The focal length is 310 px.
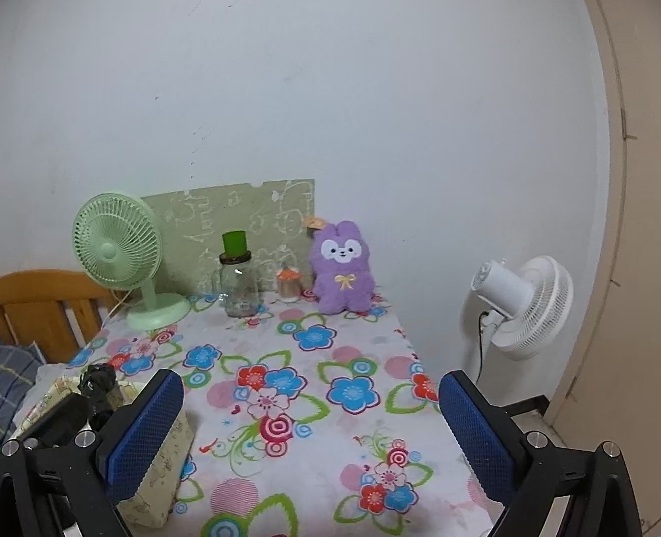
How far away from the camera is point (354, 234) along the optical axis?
0.74m

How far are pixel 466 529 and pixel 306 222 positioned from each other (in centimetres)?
70.0

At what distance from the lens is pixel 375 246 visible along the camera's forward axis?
0.80 m

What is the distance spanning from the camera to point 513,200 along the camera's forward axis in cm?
79.4

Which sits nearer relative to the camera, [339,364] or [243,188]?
[339,364]

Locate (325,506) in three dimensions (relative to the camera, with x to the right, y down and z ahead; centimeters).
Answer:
(-0.1, 25.7, 26.3)

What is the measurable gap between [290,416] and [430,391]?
0.22 m

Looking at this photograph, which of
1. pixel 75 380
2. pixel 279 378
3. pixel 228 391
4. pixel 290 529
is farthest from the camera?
pixel 279 378

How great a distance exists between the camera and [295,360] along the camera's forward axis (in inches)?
20.76

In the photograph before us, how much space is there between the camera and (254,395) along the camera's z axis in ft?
1.44

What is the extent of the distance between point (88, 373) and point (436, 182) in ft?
2.71

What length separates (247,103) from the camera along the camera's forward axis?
65.2 centimetres

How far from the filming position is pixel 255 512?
9.87 inches

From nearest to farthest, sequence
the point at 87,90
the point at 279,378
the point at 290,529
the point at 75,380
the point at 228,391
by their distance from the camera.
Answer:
the point at 290,529
the point at 75,380
the point at 228,391
the point at 279,378
the point at 87,90

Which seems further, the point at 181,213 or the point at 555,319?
the point at 181,213

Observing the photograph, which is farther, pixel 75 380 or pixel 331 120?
pixel 331 120

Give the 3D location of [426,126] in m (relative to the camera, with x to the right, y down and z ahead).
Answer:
(0.250, -0.365, 0.709)

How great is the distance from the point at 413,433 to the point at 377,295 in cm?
43.4

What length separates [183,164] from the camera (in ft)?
2.24

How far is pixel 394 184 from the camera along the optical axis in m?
0.75

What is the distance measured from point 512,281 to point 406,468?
560 millimetres

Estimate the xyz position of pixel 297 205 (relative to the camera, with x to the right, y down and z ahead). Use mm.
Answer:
(-80, -155, 751)

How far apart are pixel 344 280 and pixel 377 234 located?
0.19 m
